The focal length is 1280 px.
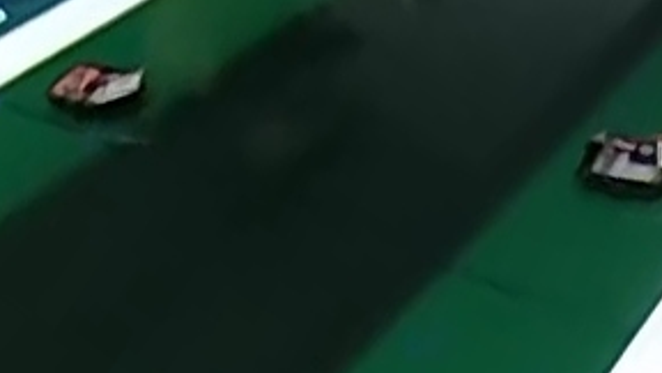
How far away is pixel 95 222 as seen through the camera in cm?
119.6

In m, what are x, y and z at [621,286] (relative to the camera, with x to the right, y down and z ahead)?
(0.154, 0.054, 0.673)

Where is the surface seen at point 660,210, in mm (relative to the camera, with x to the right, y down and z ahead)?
(162, 13, 620)

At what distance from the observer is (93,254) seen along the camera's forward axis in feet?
3.970

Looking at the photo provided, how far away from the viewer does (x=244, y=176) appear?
1.537m

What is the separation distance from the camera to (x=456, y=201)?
1.616 metres

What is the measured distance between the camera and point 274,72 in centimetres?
144.6

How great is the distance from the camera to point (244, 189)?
5.034 ft

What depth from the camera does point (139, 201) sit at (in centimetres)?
120.4

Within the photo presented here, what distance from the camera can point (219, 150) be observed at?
1.515 meters

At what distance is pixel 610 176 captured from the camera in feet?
2.005
